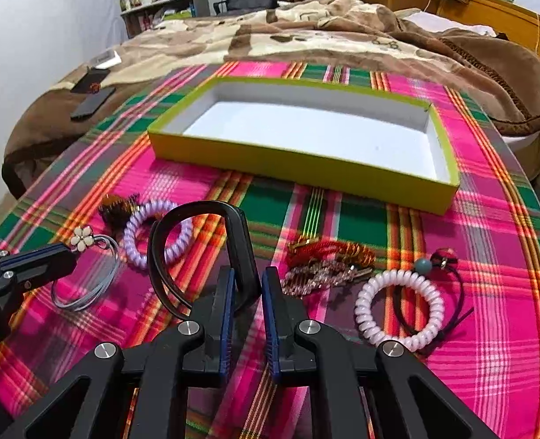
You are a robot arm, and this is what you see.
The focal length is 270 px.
Input: Estimate the distance between the camera and the point at (50, 256).
Output: about 12.0 centimetres
Input: Who's closer to the camera, the point at (34, 163) or the point at (378, 41)?
Output: the point at (34, 163)
Input: Looking at this photo, what's the depth of the point at (454, 330)?
Output: about 13.1 centimetres
Input: Work out how far the point at (290, 266) is from the camera's viewpoint.
Output: about 16.3 centimetres
Input: For this image, is the point at (196, 10) less than 80 centimetres away from the camera?
Output: no
Input: How far does the camera sit from the point at (251, 329)?
Output: about 14.4 centimetres
Input: how far between the point at (34, 163) and the point at (196, 10)
Output: about 203.6 centimetres
